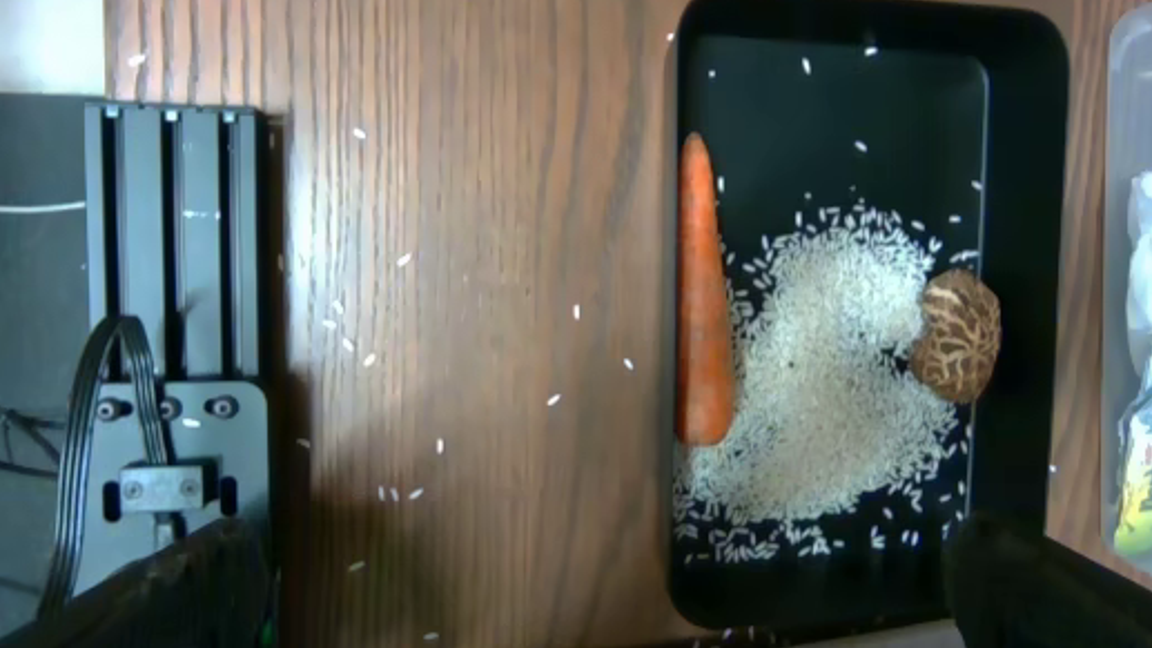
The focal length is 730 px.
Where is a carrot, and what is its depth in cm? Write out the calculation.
Position in the image: (707, 372)
Opposite edges: (706, 148), (706, 444)
Size in the image = 444 - 148 = 296 px
Physical size ~ 12.8 cm
Distance = focal length * physical size / size in the image = 730 * 12.8 / 296 = 31.6 cm
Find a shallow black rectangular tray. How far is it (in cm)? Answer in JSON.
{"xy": [950, 99], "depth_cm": 35.1}
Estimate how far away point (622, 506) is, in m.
0.336
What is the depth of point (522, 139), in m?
0.313
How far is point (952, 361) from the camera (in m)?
0.338
